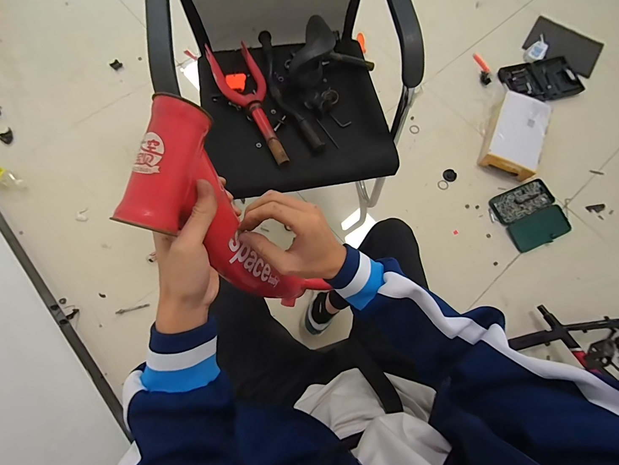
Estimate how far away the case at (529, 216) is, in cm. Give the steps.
Edge pixels: (514, 187), (546, 243)
Physical size ≈ 26.0 cm
Size in pixels = √((546 − 514)² + (243 − 187)²) = 64 px
Focal length ≈ 290 px
Distance = focal length × physical size / size in pixels = 290 × 26.0 / 64 = 117.8 cm
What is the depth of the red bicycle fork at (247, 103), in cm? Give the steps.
Edge pixels: (206, 44), (288, 161)
Physical size ≈ 36.0 cm
Size in pixels = √((288 − 206)² + (161 − 44)²) = 143 px
Distance = focal length × physical size / size in pixels = 290 × 36.0 / 143 = 73.0 cm
